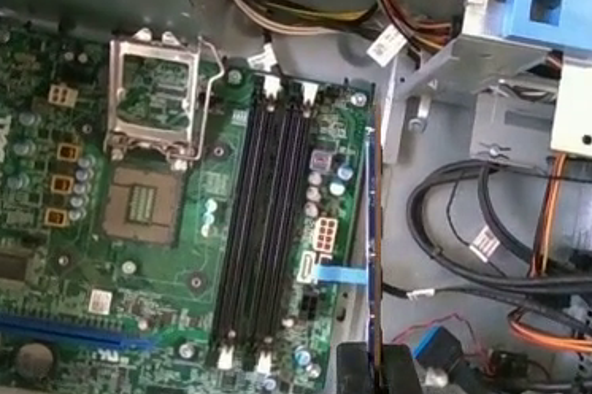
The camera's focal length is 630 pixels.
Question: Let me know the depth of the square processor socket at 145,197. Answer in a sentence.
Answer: The camera sees the square processor socket at 145,197 at a depth of 353 millimeters.

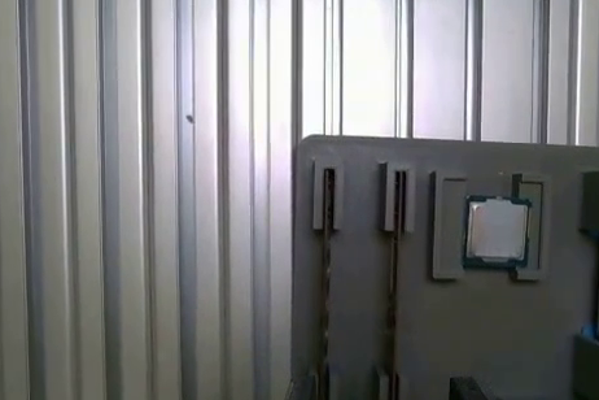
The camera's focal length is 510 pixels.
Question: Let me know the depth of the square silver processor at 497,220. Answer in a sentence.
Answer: The camera sees the square silver processor at 497,220 at a depth of 272 millimeters.

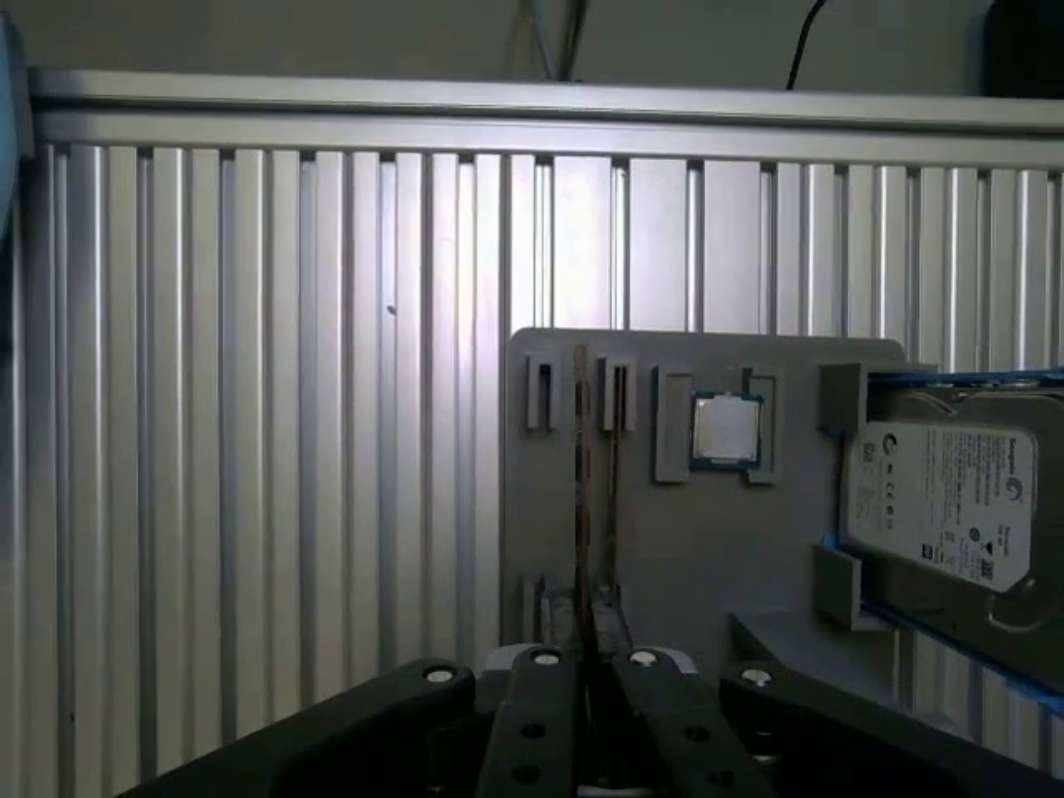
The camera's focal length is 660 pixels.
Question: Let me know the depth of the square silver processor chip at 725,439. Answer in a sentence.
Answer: The camera sees the square silver processor chip at 725,439 at a depth of 322 millimeters.

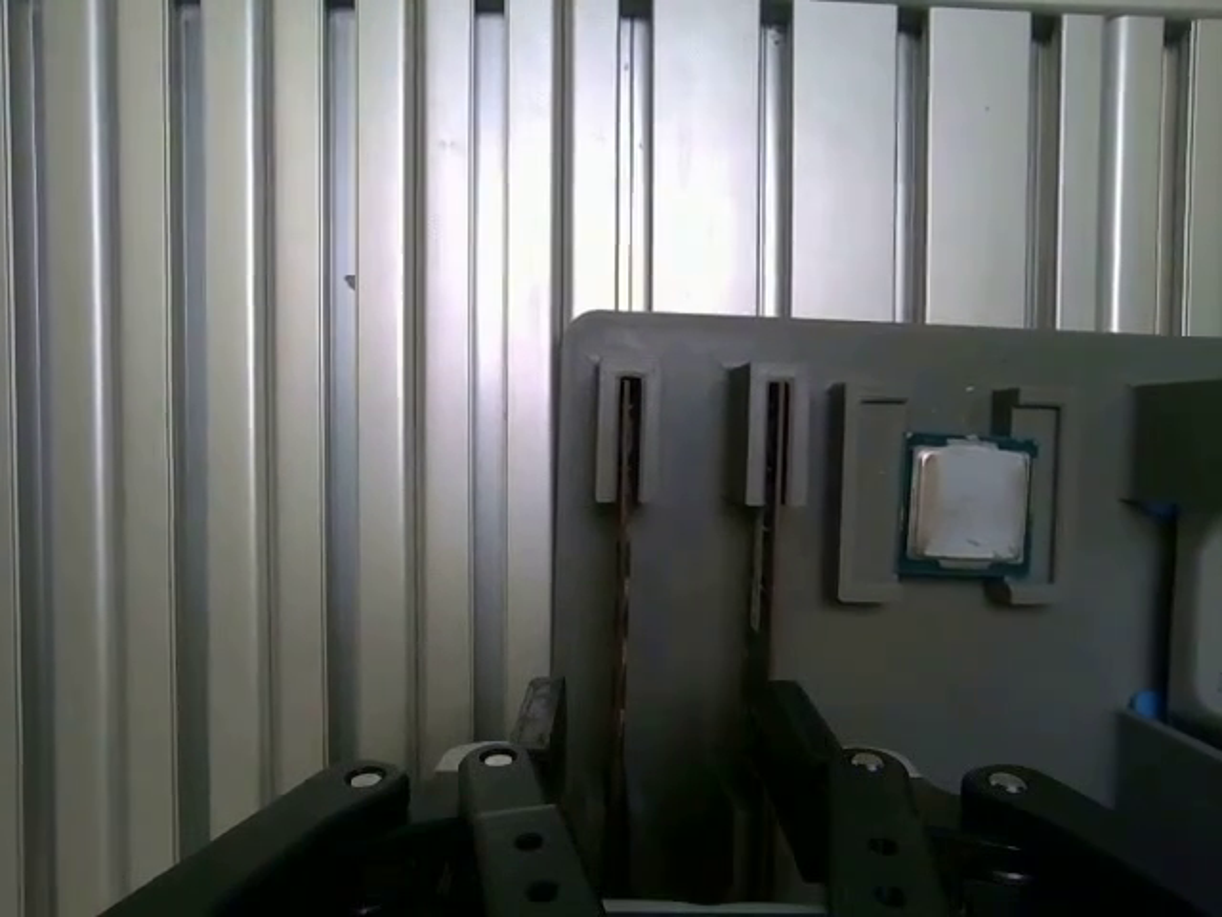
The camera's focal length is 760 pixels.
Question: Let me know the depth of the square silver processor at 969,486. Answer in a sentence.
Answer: The camera sees the square silver processor at 969,486 at a depth of 195 millimeters.

